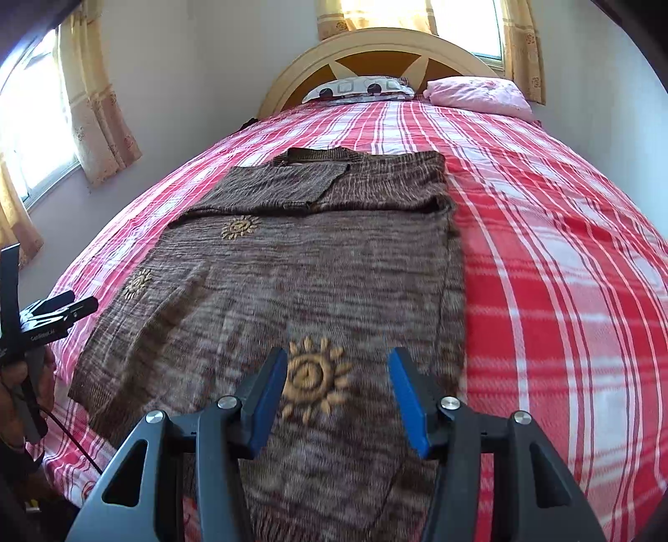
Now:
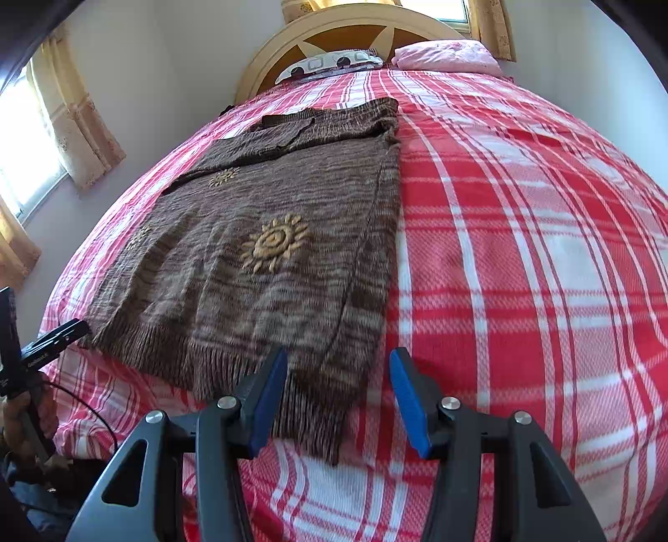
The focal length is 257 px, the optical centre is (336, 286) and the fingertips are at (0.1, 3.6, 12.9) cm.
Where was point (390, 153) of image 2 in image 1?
[453, 261]
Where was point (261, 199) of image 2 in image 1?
[288, 293]
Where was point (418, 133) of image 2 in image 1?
[474, 215]
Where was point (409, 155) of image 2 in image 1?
[472, 259]
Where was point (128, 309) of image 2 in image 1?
[126, 397]
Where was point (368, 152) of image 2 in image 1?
[424, 247]
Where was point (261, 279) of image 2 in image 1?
[292, 429]
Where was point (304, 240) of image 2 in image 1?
[349, 394]
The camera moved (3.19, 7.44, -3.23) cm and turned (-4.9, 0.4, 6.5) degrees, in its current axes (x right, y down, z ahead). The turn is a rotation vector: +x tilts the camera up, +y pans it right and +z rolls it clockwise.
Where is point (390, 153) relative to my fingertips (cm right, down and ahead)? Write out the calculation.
Match in image 1: (453, 261)
Lens distortion: too large to triangulate
Depth ≈ 20.4 cm
Right of the camera ≈ 4.8 cm
Down from the camera ≈ -11.9 cm
From the fingertips = (right, down, depth) - fingertips = (4.8, -11.9, 20.4) - (0.1, 3.6, 12.9) = (4.7, -15.5, 7.5) cm
Would the fingertips close on that exact spot? no
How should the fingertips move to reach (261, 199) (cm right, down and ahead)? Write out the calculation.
Match in image 1: (288, 293)
Lens distortion: too large to triangulate
Depth ≈ 22.3 cm
Right of the camera ≈ -6.9 cm
Down from the camera ≈ -8.1 cm
From the fingertips = (right, down, depth) - fingertips = (-6.9, -8.1, 22.3) - (0.1, 3.6, 12.9) = (-7.0, -11.7, 9.4) cm
Would the fingertips close on that exact spot? no
